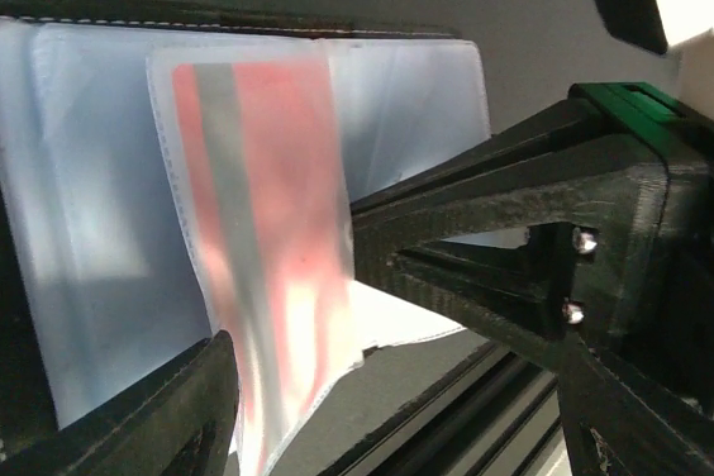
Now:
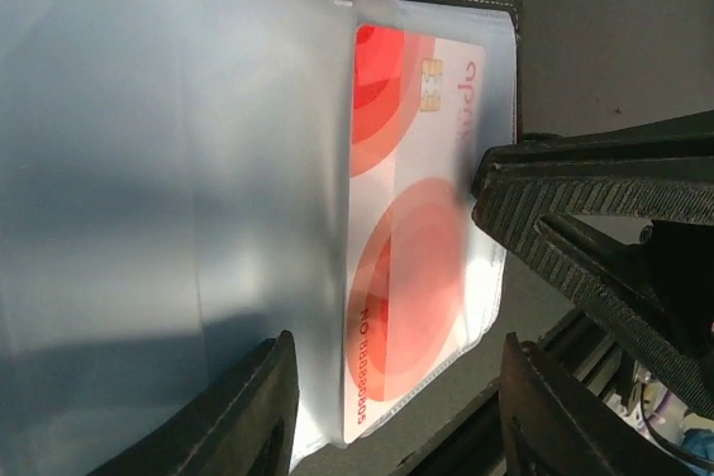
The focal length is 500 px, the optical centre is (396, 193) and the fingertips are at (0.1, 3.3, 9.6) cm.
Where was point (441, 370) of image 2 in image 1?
[429, 338]
